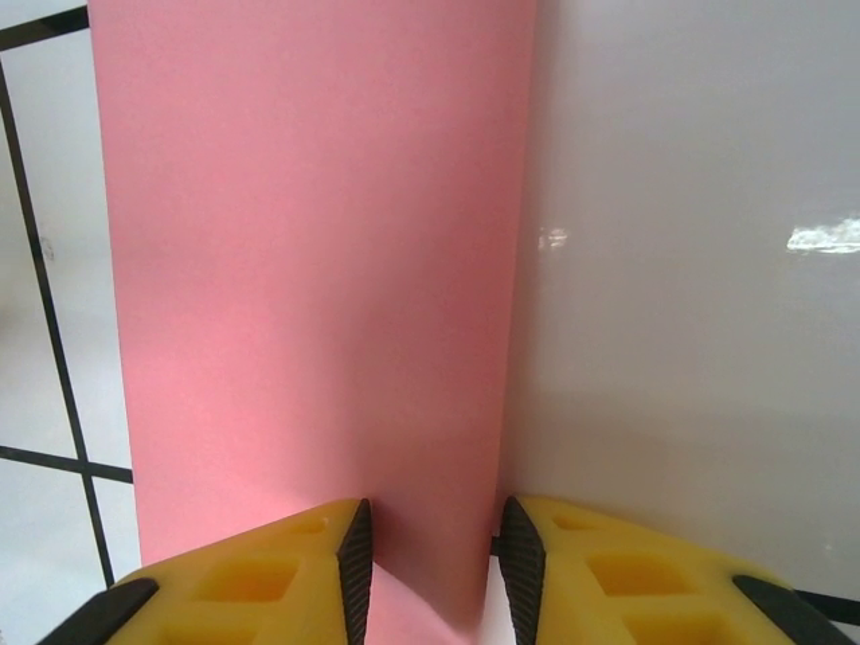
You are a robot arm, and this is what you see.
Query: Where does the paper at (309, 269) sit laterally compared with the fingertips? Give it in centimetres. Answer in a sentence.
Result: The lateral offset of the paper at (309, 269) from the gripper fingertips is 2.3 cm to the left.
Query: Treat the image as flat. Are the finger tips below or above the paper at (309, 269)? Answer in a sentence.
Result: The finger tips appear below the paper at (309, 269) in the image.
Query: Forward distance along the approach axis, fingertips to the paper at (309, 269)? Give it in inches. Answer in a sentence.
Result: The approach-axis offset between the TCP and the paper at (309, 269) is 0.8 in.
